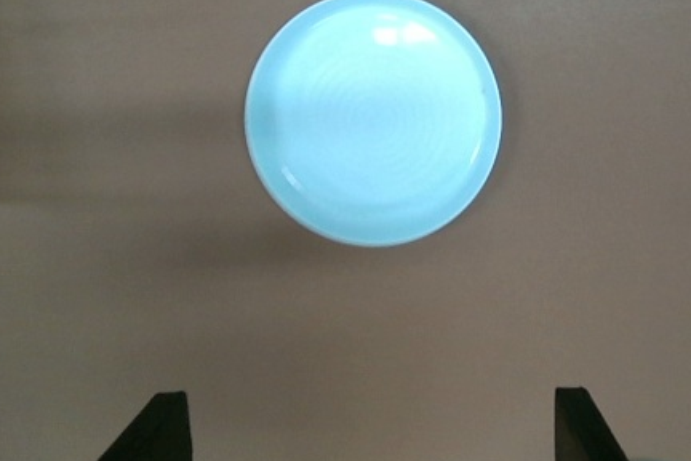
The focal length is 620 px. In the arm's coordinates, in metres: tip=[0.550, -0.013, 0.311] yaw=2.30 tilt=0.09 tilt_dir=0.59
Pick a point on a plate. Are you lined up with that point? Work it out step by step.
Plate: at (376, 119)
Spot straight below the gripper: (399, 170)
Gap right in the image ≈ -0.016 m
Gap up in the image ≈ 0.039 m
Image right, in the arm's axes = (cos(yaw), sin(yaw)) = (cos(2.30), sin(2.30)) = (-0.666, 0.746)
Image up, in the arm's axes = (-sin(yaw), cos(yaw)) = (-0.746, -0.666)
Move = gap right * image right + gap up * image up = -0.016 * (-0.666, 0.746) + 0.039 * (-0.746, -0.666) = (-0.018, -0.038) m
New position = tip + move = (0.550, -0.013) + (-0.018, -0.038) = (0.532, -0.051) m
Length of the move = sqrt((-0.018)^2 + (-0.038)^2) = 0.042 m
Lined up (within 0.02 m)? 0.042 >= 0.02, so no
